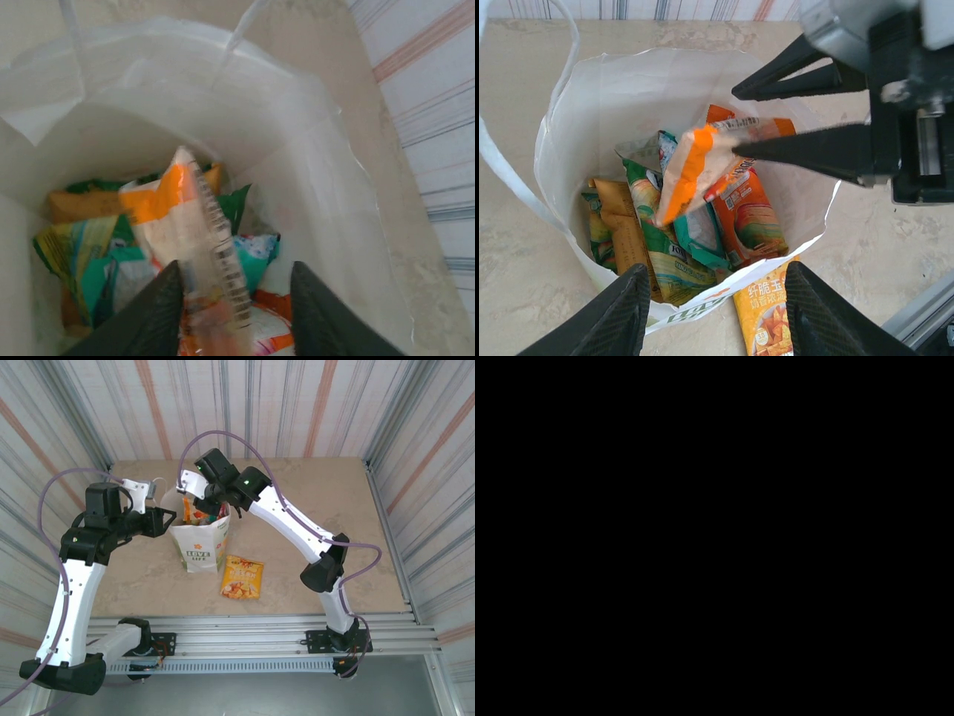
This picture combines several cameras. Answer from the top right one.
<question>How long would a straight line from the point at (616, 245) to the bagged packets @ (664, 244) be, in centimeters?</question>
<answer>6.8 centimeters</answer>
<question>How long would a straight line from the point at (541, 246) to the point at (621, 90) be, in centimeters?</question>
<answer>24.0 centimeters</answer>
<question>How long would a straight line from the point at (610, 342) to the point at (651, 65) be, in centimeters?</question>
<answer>20.9 centimeters</answer>
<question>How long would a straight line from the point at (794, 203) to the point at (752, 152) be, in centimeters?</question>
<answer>13.3 centimeters</answer>
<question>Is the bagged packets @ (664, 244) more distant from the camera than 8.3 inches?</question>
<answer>yes</answer>
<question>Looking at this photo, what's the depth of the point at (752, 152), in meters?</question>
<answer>0.159 meters</answer>
